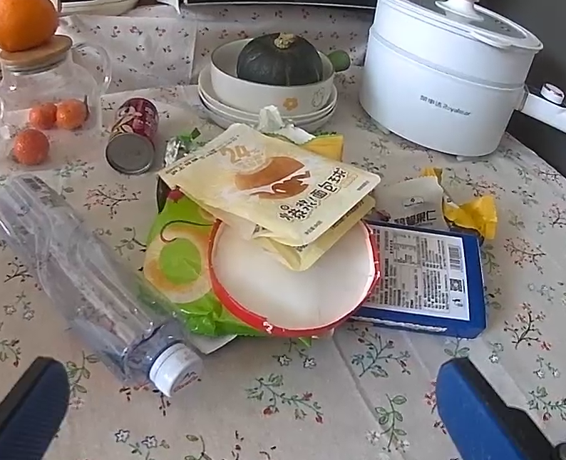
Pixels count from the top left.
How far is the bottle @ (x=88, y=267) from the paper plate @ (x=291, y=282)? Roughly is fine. 135 mm
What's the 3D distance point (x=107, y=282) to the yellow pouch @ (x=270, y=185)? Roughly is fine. 128 mm
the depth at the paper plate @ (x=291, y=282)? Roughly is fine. 287 mm
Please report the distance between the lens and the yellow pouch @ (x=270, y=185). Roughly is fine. 305 mm
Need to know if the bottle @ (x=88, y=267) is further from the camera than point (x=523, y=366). no
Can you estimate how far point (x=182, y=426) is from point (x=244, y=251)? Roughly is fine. 124 mm
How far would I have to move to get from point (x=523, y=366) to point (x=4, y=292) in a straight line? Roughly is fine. 432 mm
